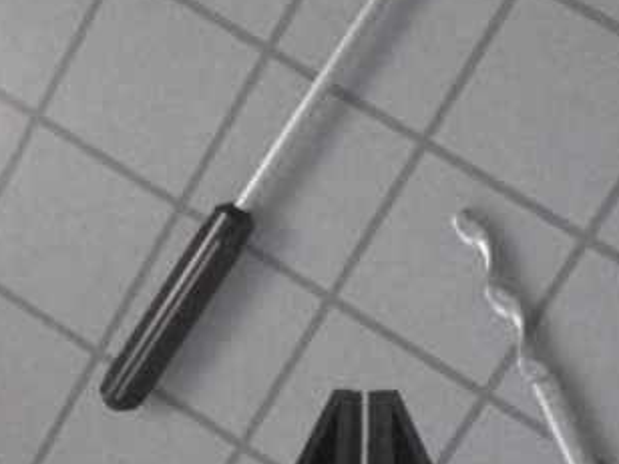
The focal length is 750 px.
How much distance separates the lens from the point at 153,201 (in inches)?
8.59

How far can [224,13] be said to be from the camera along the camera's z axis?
0.698 feet

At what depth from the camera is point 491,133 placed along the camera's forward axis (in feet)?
0.658

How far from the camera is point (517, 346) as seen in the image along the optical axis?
7.62 inches

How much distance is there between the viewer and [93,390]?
0.223 metres

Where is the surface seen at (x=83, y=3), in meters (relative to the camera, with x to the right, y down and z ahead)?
(-0.064, -0.065, 0.220)

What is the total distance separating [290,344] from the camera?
0.696 ft

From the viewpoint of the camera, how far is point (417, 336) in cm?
20.6

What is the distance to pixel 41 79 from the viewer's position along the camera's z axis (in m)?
0.223

